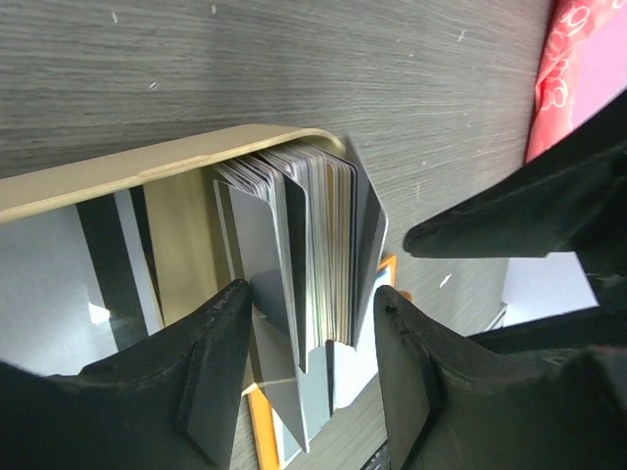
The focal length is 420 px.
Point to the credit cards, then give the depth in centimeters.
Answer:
[323, 225], 14.9 centimeters

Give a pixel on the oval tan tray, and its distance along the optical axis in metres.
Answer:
[99,176], 0.119 metres

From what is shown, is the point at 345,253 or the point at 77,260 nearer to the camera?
the point at 77,260

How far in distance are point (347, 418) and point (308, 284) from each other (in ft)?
0.84

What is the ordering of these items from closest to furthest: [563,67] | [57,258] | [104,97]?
1. [57,258]
2. [104,97]
3. [563,67]

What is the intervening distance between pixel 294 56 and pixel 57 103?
0.12 metres

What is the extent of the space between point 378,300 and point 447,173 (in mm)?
304

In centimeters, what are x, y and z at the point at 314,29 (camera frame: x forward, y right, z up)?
(21.9, 0.1, 10.6)

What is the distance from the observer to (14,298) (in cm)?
11.8

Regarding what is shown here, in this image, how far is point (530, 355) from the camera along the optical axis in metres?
0.12

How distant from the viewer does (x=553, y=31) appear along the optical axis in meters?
0.54

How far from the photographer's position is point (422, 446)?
0.08 metres

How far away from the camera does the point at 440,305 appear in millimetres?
477

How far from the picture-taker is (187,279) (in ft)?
0.54

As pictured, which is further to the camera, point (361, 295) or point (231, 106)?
point (231, 106)

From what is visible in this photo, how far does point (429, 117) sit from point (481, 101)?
0.12m

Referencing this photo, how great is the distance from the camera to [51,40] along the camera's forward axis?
0.13m

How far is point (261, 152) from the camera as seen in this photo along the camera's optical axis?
154mm

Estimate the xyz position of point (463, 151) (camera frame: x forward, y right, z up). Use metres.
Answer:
(0.422, 0.151, 0.084)
